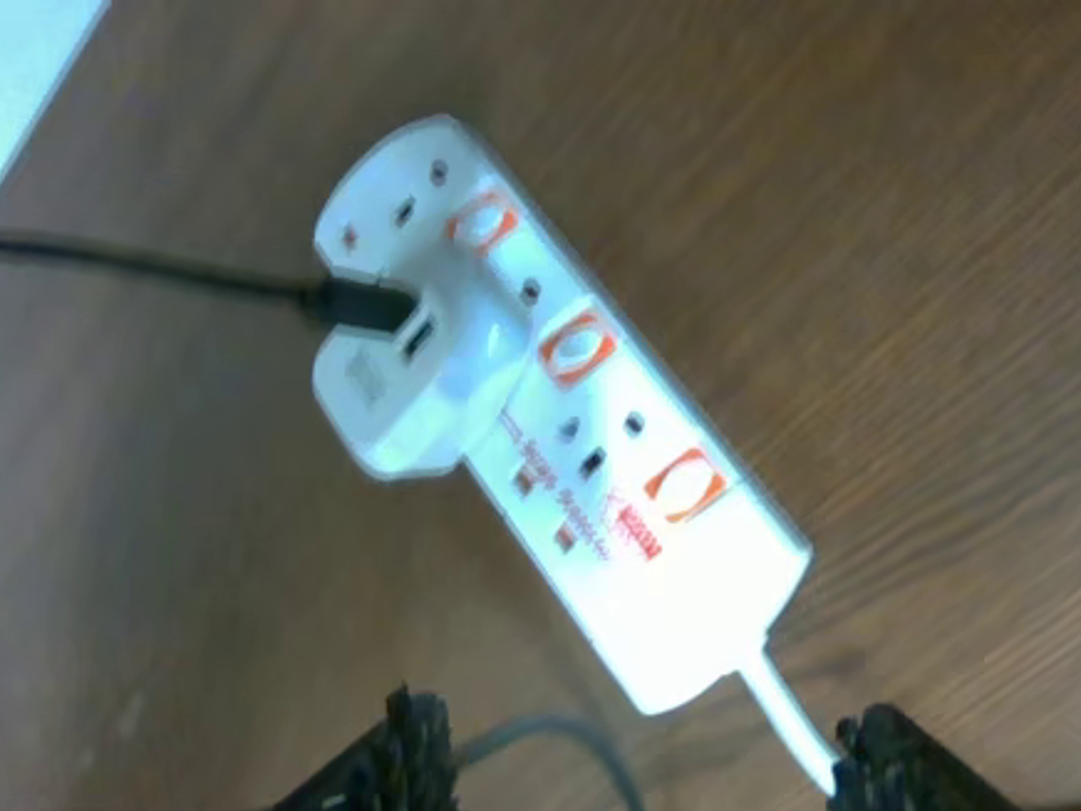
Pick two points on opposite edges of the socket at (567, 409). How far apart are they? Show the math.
Real size ≈ 20.9 cm
Endpoints: (378, 144), (747, 660)
Size in the image = √((747 - 378)² + (660 - 144)²) = 634 px
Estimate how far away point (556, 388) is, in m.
0.25
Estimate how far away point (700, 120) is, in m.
0.26
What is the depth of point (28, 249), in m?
0.39
